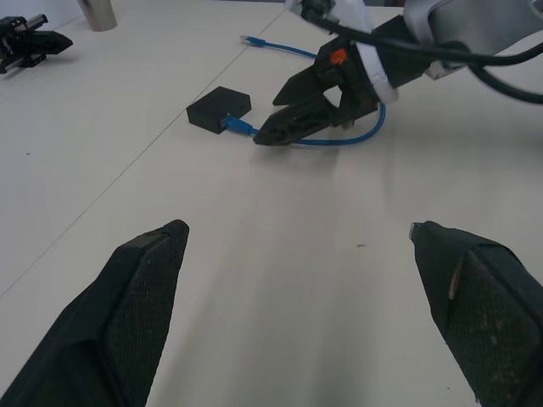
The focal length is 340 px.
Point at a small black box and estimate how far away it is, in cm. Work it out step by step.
Pixel: (223, 102)
Endpoints: (196, 125), (244, 93)
Apparent size = √((244 - 196)² + (125 - 93)²) = 58 px
True size ≈ 6.3 cm
Distance from the camera = focal length × true size / apparent size = 340 × 6.3 / 58 = 36.9 cm
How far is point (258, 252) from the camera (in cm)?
23.6
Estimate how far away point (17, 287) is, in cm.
22.8
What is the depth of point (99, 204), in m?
0.278
